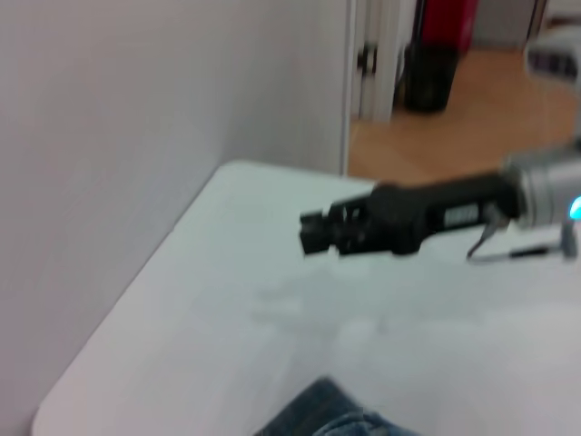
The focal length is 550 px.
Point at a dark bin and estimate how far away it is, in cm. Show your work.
Location: (430, 64)
Endpoints: (428, 111), (433, 46)
Span in the image = sqrt((433 - 428)^2 + (111 - 46)^2) = 65 px
Real span ≈ 25.9 cm
Depth = focal length * real span / span in the image = 550 * 25.9 / 65 = 219.2 cm
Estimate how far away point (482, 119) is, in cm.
222.8
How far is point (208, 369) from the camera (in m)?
0.47
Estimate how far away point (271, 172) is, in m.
0.69
